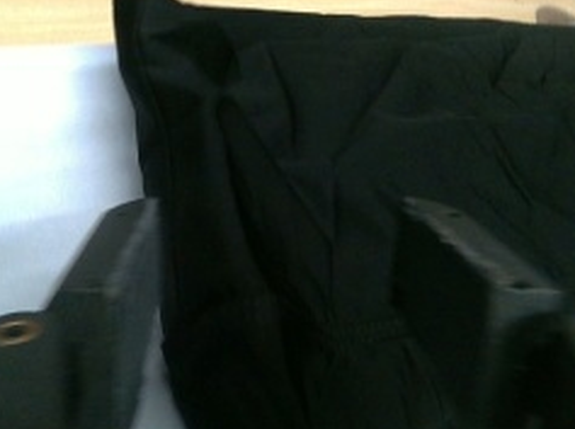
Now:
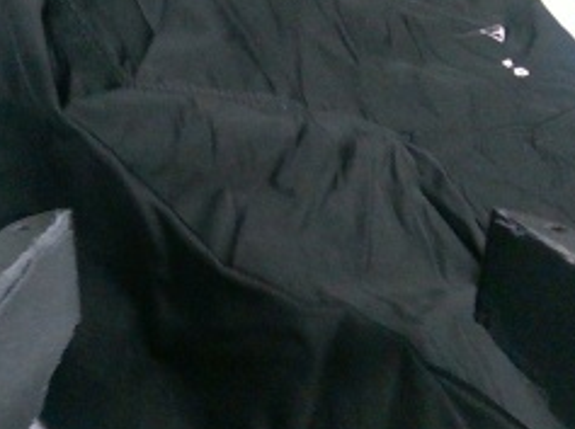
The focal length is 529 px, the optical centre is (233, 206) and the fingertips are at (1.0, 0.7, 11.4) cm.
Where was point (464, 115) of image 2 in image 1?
out of view
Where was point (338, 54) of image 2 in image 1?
[510, 202]
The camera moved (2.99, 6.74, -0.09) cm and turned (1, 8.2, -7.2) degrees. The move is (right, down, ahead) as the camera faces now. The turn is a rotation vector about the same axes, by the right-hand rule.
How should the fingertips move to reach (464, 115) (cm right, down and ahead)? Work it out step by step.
Same point in image 1: out of view, so can't triangulate
Estimated depth ≈ 22.1 cm
Right of the camera = (x - centre x) · depth / focal length = (464 - 233) · 22.1 / 529 = 9.7 cm
Down from the camera = (y - centre y) · depth / focal length = (115 - 206) · 22.1 / 529 = -3.8 cm
From the fingertips = (right, down, depth) - fingertips = (9.7, -3.8, 22.1) - (1.0, 0.7, 11.4) = (8.7, -4.5, 10.7) cm
Between the fingers? no
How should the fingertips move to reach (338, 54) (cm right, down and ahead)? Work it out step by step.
Same point in image 1: (510, 202)
Lens distortion: small
With the camera's turn undone = (510, 202) rotated by (-1, -8.2, 7.2) degrees = (418, 239)
Shift in y = 239 - 54 = 185 px
Pixels from centre = 239 - 206 = 33 px
Depth = (focal length · move down - pixels from centre · move ahead) / shift = (529 · 6.74 - 33 · (-0.09)) / 185 = (3565.46 - (-2.97)) / 185 = 3568.43 / 185 = 19.3 cm
Right of the camera = (x - centre x) · depth / focal length = (338 - 233) · 19.3 / 529 = 3.8 cm
Down from the camera = (y - centre y) · depth / focal length = (54 - 206) · 19.3 / 529 = -5.5 cm
From the fingertips = (right, down, depth) - fingertips = (3.8, -5.5, 19.3) - (1.0, 0.7, 11.4) = (2.8, -6.2, 7.9) cm
Between the fingers? no
